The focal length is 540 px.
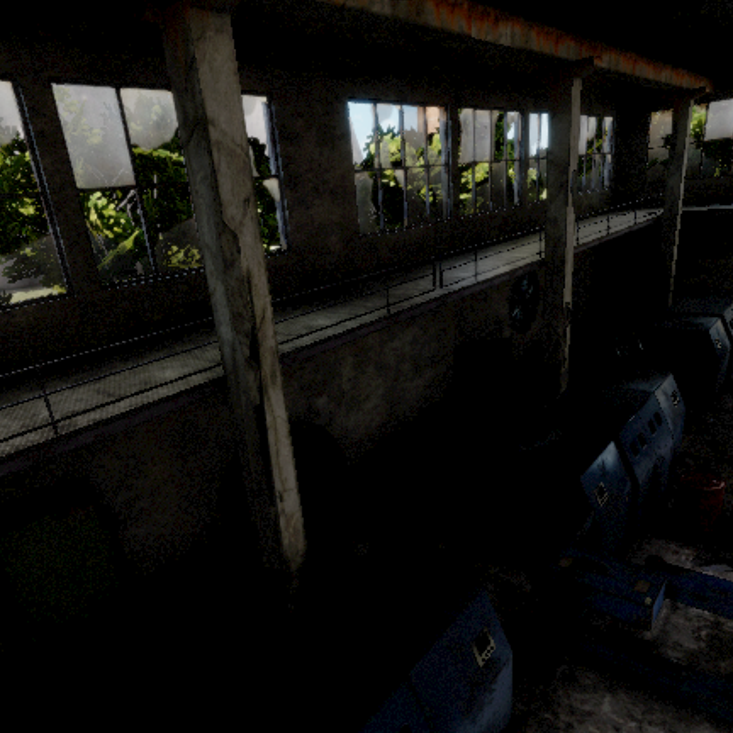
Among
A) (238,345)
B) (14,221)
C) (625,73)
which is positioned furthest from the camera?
(14,221)

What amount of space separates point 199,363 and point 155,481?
278cm

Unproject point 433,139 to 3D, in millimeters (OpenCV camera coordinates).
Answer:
(2750, -9549, 24119)

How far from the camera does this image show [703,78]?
64.6 feet

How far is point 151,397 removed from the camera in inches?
221

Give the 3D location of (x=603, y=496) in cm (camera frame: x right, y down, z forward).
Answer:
(343, 193, 812)

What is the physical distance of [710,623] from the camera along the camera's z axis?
7396 millimetres

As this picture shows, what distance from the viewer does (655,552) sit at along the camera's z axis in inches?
349

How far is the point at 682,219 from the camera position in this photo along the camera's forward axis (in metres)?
22.7

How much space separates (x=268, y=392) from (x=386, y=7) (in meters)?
4.87

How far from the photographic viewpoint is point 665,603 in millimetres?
7790

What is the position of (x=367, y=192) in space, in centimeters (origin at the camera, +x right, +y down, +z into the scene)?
(-6, -802, 2601)

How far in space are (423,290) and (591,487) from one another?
14.5 feet

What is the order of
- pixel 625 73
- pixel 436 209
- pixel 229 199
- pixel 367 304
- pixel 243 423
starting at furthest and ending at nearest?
pixel 436 209 > pixel 625 73 > pixel 367 304 > pixel 243 423 > pixel 229 199

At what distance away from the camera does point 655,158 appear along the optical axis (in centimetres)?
2214

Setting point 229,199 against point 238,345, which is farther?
point 238,345

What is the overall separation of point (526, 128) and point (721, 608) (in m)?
14.7

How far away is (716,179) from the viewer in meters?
21.8

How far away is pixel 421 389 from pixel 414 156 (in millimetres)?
13431

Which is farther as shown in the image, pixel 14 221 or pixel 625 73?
pixel 14 221

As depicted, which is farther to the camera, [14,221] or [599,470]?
[14,221]

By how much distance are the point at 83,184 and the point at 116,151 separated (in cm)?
291

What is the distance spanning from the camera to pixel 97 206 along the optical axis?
679 inches
